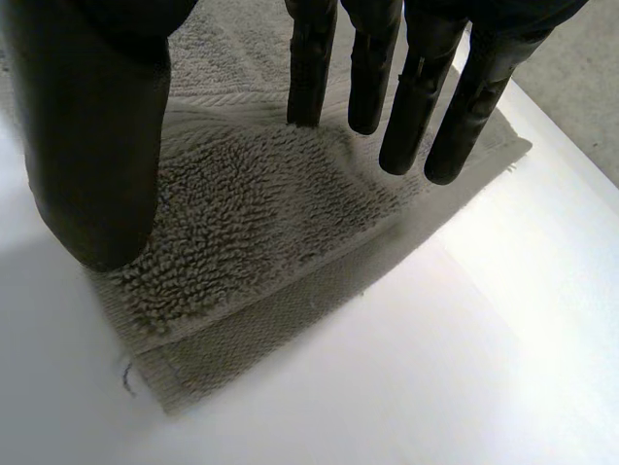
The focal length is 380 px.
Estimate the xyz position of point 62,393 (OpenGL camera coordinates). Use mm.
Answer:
(-52, -34, -80)

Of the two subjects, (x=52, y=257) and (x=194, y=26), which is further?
(x=194, y=26)

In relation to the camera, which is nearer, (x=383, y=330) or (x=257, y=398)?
(x=257, y=398)

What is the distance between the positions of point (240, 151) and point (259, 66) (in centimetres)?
7.2

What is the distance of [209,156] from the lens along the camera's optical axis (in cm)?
12.5

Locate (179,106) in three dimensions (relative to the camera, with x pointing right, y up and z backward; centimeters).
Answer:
(-4.7, 4.6, -13.7)

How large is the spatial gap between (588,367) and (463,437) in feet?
0.421

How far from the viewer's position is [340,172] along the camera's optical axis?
0.166m

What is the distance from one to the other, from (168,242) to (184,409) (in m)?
0.042

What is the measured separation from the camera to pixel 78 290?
0.089 meters

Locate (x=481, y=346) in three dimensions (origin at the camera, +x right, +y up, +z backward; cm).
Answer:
(7.6, -5.1, -17.0)

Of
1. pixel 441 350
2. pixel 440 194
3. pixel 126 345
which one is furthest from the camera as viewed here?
pixel 440 194

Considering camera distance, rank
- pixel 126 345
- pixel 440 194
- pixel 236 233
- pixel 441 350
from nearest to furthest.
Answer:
pixel 126 345 → pixel 236 233 → pixel 441 350 → pixel 440 194

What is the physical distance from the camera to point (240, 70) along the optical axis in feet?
0.569

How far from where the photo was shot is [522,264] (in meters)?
0.237

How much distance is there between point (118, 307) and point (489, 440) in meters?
0.138

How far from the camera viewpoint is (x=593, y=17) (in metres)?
0.539

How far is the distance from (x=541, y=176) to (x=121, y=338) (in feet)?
1.267

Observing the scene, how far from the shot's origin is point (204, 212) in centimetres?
11.4

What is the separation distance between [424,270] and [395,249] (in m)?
0.018

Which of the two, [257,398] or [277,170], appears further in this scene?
[277,170]

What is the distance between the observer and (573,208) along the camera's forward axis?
366 mm

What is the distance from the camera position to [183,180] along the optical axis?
11.5 cm
